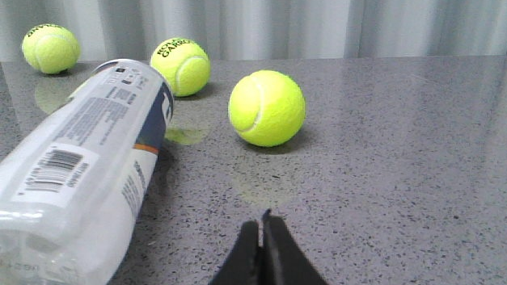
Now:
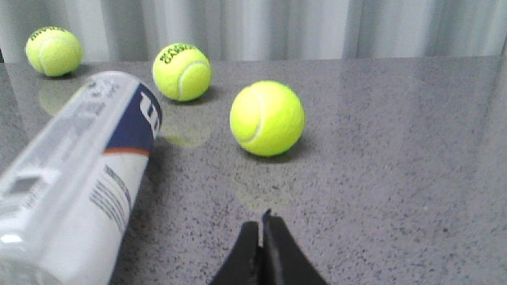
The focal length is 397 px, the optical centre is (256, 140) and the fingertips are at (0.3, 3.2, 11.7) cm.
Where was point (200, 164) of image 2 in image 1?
[197, 154]
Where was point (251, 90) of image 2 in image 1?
[250, 78]
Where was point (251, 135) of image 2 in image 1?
[250, 123]
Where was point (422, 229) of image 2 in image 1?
[431, 216]
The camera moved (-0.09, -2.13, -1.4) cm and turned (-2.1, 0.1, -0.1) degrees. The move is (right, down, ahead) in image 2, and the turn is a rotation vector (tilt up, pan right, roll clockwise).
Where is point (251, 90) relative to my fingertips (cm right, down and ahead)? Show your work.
In image 1: (250, 78)
Lens distortion: small
Corrected for the turn = (250, 78) rotated by (2.1, -0.1, 0.1) degrees = (249, 63)
Parallax in y = 63 - 90 = -27 px
Pixels from centre = 63 - 140 = -77 px
Depth = (focal length * move down - pixels from centre * move ahead) / parallax = (397 * (-2.13) - (-77) * (-1.4)) / (-27) = (-845.61 - 107.8) / (-27) = -953.41 / (-27) = 35.3 cm
Right of the camera = (x - centre x) * depth / focal length = (251 - 256) * 35.3 / 397 = -0.4 cm
Down from the camera = (y - centre y) * depth / focal length = (90 - 140) * 35.3 / 397 = -4.4 cm
Offset = (right, down, depth) - fingertips = (-0.4, -4.4, 35.3) - (0.3, 3.2, 11.7) = (-0.7, -7.6, 23.6) cm
Would closing now pinch that exact spot? no
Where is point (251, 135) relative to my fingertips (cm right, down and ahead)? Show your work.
In image 1: (250, 123)
Lens distortion: small
Corrected for the turn = (250, 123) rotated by (2.1, -0.1, 0.1) degrees = (249, 108)
Parallax in y = 108 - 135 = -27 px
Pixels from centre = 108 - 140 = -32 px
Depth = (focal length * move down - pixels from centre * move ahead) / parallax = (397 * (-2.13) - (-32) * (-1.4)) / (-27) = (-845.61 - 44.8) / (-27) = -890.41 / (-27) = 33.0 cm
Right of the camera = (x - centre x) * depth / focal length = (251 - 256) * 33.0 / 397 = -0.4 cm
Down from the camera = (y - centre y) * depth / focal length = (135 - 140) * 33.0 / 397 = -0.4 cm
Offset = (right, down, depth) - fingertips = (-0.4, -0.4, 33.0) - (0.3, 3.2, 11.7) = (-0.7, -3.6, 21.3) cm
Would closing now pinch that exact spot? no
